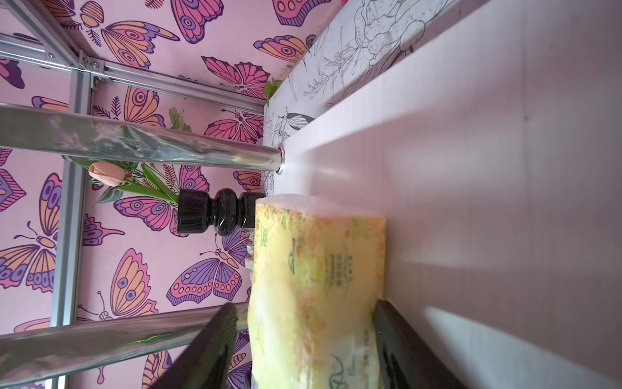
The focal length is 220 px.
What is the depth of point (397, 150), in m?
0.10
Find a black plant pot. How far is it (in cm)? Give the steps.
Location: (227, 212)
Edge pixels: (219, 234), (222, 189)
Size in pixels = sqrt((222 - 219)^2 + (234 - 189)^2) = 45 px
Real size ≈ 9.7 cm
Distance = focal length * real size / size in pixels = 220 * 9.7 / 45 = 47.4 cm
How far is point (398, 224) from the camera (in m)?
0.10
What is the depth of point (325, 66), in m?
0.31
